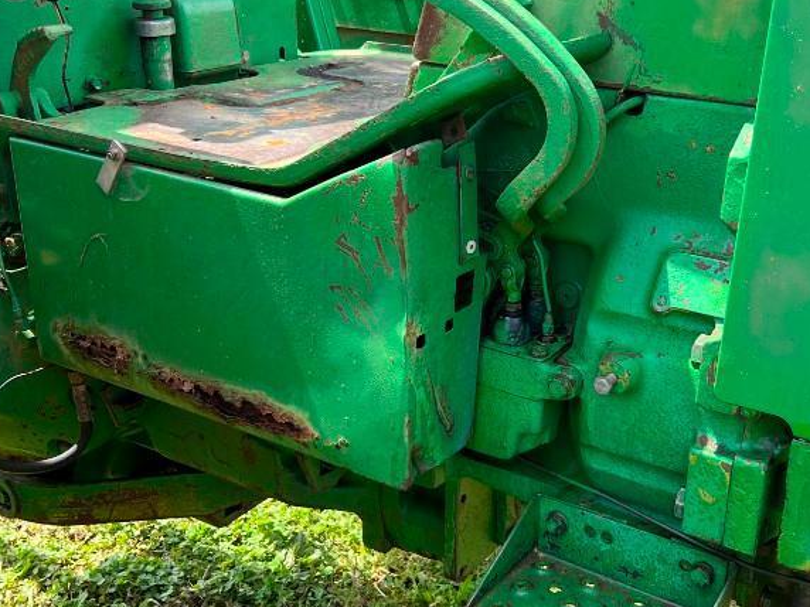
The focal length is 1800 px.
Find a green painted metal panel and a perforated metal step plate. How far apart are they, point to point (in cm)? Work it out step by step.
Green painted metal panel: at (269, 300), depth: about 166.9 cm
Perforated metal step plate: at (605, 594), depth: about 171.7 cm
Gap in the image plane: about 42.2 cm
Depth gap = 171.7 - 166.9 = 4.8 cm
Total distance = sqrt(gap in the image plane^2 + depth gap^2) = sqrt(42.2^2 + 4.8^2) = 42.5 cm
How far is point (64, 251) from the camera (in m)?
1.788
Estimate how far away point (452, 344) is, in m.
1.684
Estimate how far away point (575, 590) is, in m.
1.722
